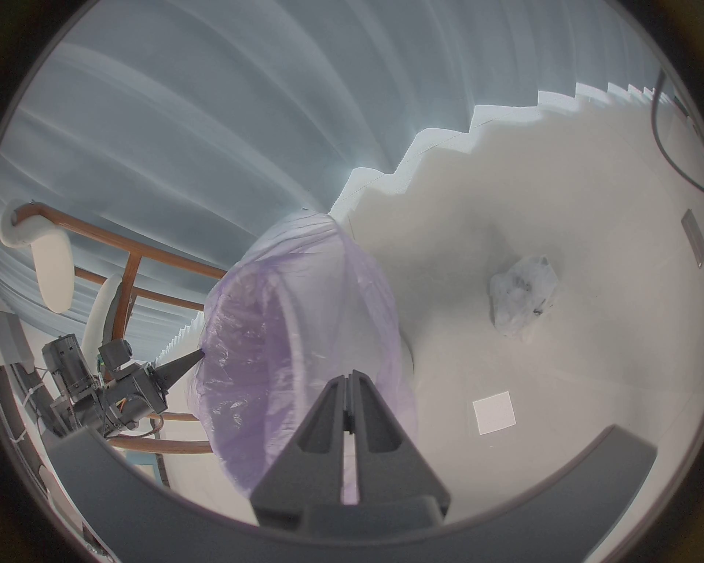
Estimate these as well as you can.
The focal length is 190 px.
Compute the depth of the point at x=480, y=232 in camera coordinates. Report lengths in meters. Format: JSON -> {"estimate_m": 0.298}
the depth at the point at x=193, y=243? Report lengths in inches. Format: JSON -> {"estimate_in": 18.6}
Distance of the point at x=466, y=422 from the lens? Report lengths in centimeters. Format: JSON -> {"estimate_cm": 22.0}
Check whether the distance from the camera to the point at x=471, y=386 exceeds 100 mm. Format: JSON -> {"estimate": true}
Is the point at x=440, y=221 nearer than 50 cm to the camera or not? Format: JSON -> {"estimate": true}
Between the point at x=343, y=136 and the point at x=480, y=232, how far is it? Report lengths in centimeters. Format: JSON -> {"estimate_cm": 35.5}
